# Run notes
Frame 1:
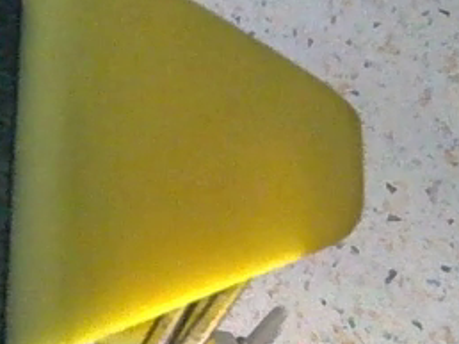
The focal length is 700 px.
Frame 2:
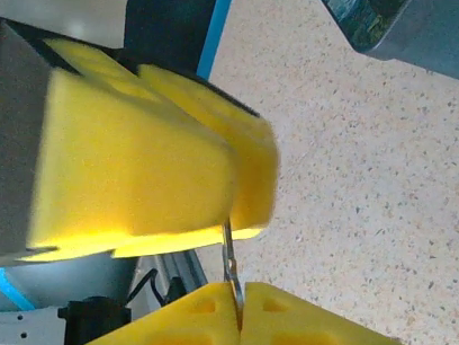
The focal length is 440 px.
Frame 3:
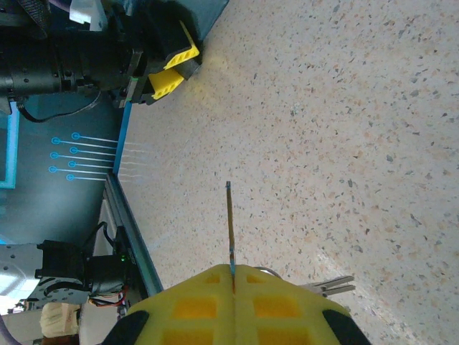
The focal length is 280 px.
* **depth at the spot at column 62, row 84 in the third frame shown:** 252 mm.
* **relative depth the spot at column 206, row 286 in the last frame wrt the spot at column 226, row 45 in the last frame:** -225 mm.
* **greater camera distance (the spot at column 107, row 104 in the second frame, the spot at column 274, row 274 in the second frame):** The spot at column 274, row 274 in the second frame.
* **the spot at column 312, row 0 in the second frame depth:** 390 mm.
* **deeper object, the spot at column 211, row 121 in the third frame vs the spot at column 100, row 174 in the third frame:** The spot at column 100, row 174 in the third frame.
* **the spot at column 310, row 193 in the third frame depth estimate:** 194 mm.
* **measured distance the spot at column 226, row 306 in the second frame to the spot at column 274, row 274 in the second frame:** 309 mm.
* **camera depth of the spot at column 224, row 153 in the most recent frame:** 287 mm.
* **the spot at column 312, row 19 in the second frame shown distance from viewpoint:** 385 mm.
